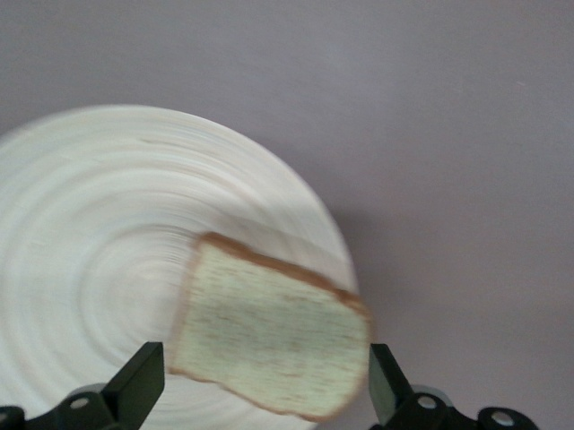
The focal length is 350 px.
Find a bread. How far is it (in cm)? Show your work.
Location: (265, 329)
Edges: (246, 398), (298, 266)
Size in pixels = √((298 - 246)² + (398 - 266)²) = 142 px
Real size ≈ 10.8 cm
Distance from the camera = focal length · real size / size in pixels = 350 · 10.8 / 142 = 26.6 cm
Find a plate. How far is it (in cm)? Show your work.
Location: (110, 188)
Edges: (87, 107), (172, 322)
Size in pixels = √((172 - 87)² + (322 - 107)²) = 231 px
Real size ≈ 16.9 cm
Distance from the camera = focal length · real size / size in pixels = 350 · 16.9 / 231 = 25.6 cm
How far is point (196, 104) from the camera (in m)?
0.255
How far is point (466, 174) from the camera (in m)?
0.274
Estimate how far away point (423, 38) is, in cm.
25.1
